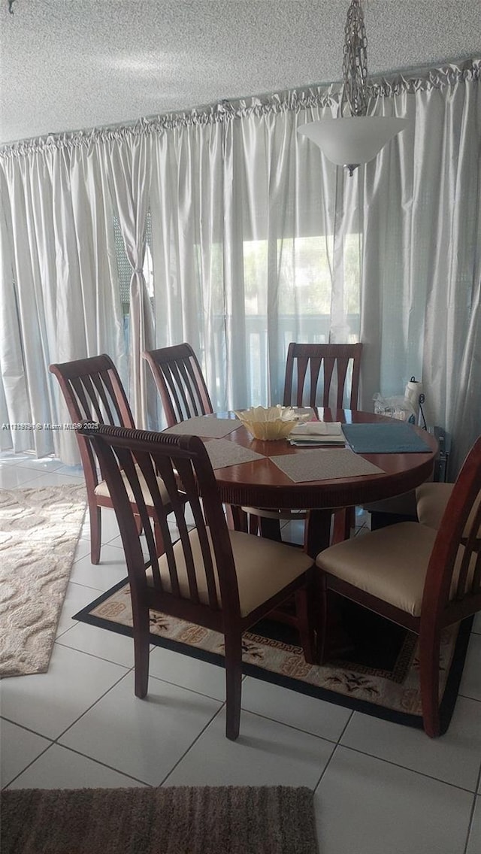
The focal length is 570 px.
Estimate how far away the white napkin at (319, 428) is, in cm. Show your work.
Opposite edges: (291, 429), (341, 430)
Real span ≈ 20.7 cm
Span in the image = √((341 - 291)² + (430 - 429)²) = 50 px
Depth = focal length × real span / span in the image = 570 × 20.7 / 50 = 236.0 cm
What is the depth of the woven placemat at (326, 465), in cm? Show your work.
Opposite edges: (270, 458), (382, 472)
Real span ≈ 38.5 cm
Span in the image = √((382 - 270)² + (472 - 458)²) = 113 px
Depth = focal length × real span / span in the image = 570 × 38.5 / 113 = 194.2 cm
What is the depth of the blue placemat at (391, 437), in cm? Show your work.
Opposite edges: (344, 438), (423, 436)
Real span ≈ 30.7 cm
Span in the image = √((423 - 344)² + (438 - 436)²) = 79 px
Depth = focal length × real span / span in the image = 570 × 30.7 / 79 = 221.5 cm
